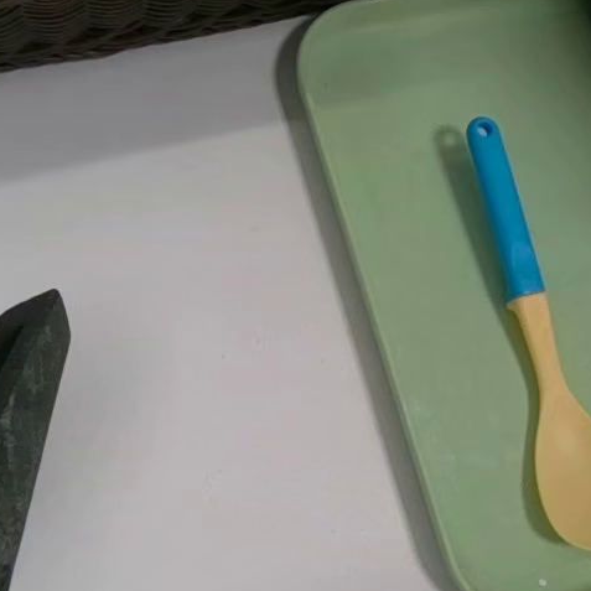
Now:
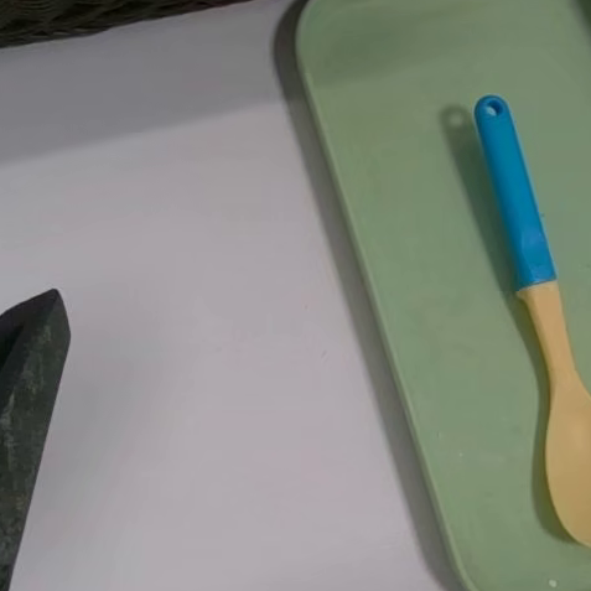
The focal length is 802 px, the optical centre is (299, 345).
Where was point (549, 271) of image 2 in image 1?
[538, 284]
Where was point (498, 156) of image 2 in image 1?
[489, 174]
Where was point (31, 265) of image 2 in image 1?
[43, 275]
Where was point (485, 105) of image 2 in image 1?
[476, 126]
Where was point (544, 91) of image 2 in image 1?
[532, 113]
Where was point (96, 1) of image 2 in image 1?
[108, 26]
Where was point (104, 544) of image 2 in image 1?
[111, 543]
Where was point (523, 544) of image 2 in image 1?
[515, 544]
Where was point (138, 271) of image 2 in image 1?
[145, 282]
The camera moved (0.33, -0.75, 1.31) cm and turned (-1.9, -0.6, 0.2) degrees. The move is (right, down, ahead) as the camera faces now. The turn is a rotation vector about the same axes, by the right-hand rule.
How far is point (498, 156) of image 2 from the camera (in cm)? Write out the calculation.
Same point in image 1: (489, 174)
Lens distortion: small
Corrected for the turn = (489, 174) rotated by (1.9, 0.6, -0.2) degrees = (499, 145)
Shift in y = 145 - 156 = -11 px
Pixels from centre = 145 - 345 = -200 px
Depth = (focal length * move down - pixels from centre * move ahead) / shift = (802 * (-0.75) - (-200) * 1.31) / (-11) = (-601.5 - (-262)) / (-11) = -339.5 / (-11) = 30.9 cm
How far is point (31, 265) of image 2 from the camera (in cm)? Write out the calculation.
Same point in image 1: (43, 275)
Lens distortion: small
Corrected for the turn = (43, 275) rotated by (1.9, 0.6, -0.2) degrees = (51, 249)
Shift in x = 51 - 31 = 20 px
Pixels from centre = 51 - 299 = -248 px
Depth = (focal length * move right - pixels from centre * move ahead) / shift = (802 * 0.33 - (-248) * 1.31) / 20 = (264.66 - (-324.88)) / 20 = 589.54 / 20 = 29.5 cm
